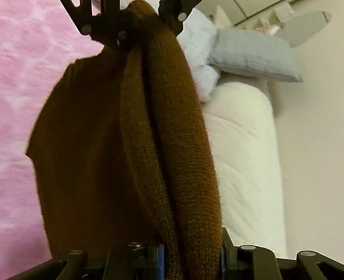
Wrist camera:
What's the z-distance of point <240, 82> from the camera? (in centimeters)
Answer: 110.5
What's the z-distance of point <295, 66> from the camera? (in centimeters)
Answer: 104.9
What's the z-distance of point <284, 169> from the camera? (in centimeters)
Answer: 89.6
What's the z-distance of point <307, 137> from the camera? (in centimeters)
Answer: 91.9
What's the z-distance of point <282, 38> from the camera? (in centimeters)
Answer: 151.8
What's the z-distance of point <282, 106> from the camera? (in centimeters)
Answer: 111.4
